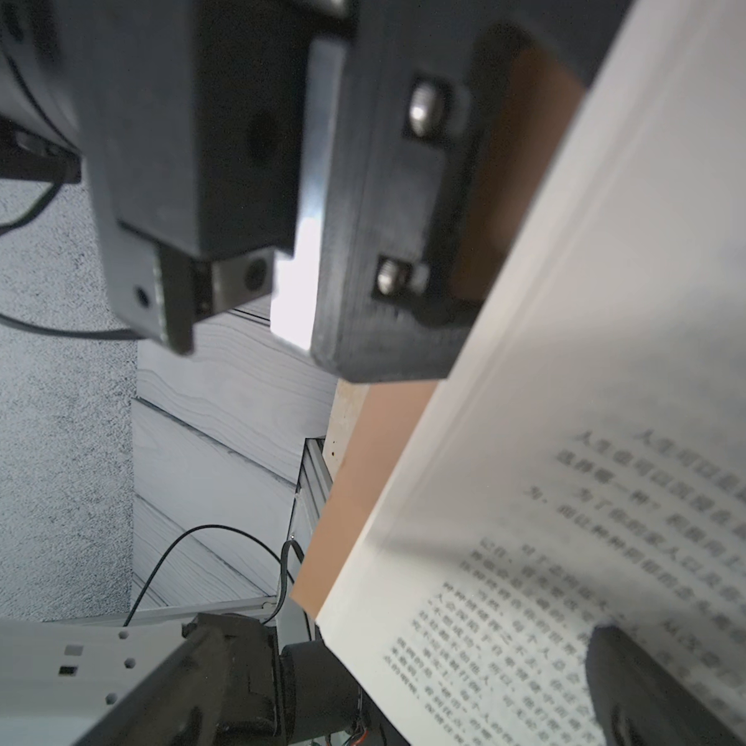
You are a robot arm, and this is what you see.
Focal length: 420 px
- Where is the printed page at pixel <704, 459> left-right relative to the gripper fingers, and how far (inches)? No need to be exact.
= right 2
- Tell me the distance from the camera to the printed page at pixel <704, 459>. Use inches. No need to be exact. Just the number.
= 3
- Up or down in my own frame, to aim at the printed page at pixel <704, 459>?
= up
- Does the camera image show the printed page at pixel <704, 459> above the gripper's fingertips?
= yes
